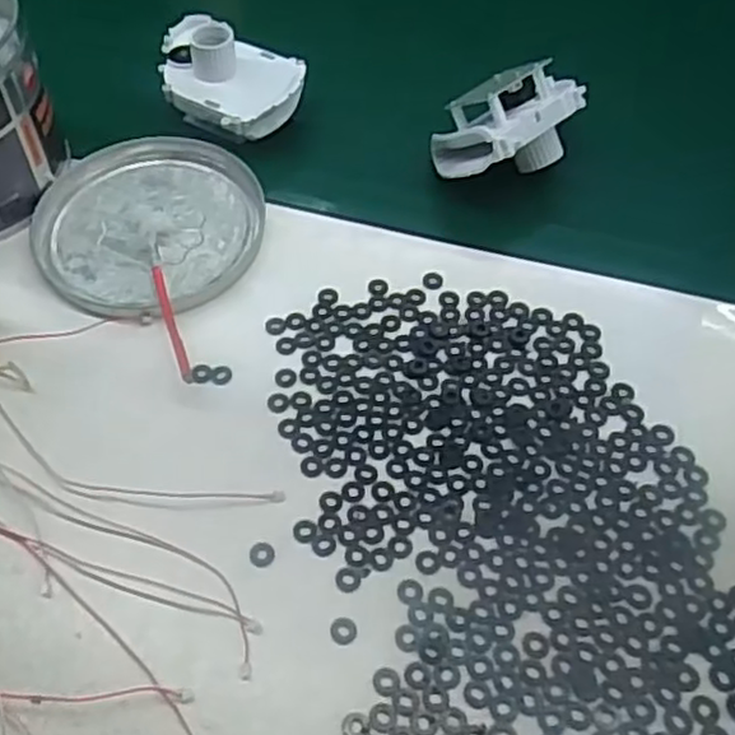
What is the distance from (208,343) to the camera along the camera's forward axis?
40.7 cm

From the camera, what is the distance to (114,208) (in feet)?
1.51

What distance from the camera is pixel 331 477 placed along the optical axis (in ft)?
1.21

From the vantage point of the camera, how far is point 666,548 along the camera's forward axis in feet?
1.16

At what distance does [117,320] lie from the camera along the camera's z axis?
0.41 m

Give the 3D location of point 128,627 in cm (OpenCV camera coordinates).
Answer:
(-9.9, 10.7, 32.5)

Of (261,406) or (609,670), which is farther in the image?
(261,406)

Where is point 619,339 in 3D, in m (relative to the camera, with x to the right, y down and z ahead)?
(0.124, -0.014, 0.411)

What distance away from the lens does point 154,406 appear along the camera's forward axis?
38.5 centimetres

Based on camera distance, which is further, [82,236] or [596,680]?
[82,236]

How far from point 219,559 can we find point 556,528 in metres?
0.15

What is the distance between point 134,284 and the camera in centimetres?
42.8

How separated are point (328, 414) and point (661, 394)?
15.8 centimetres

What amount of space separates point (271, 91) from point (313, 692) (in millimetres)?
339

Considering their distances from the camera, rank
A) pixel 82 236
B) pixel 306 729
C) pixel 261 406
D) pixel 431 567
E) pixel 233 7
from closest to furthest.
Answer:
pixel 306 729
pixel 431 567
pixel 261 406
pixel 82 236
pixel 233 7

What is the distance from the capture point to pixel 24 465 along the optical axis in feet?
1.19

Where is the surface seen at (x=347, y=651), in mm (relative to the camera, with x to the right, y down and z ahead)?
(-9, 114, 325)

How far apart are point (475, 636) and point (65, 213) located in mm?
322

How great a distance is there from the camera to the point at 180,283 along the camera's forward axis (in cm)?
42.6

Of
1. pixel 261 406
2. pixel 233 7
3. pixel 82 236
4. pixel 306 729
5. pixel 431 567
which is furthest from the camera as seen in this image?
pixel 233 7

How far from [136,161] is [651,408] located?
0.32m

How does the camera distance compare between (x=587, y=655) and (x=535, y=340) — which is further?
(x=535, y=340)

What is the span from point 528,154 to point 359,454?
210 millimetres
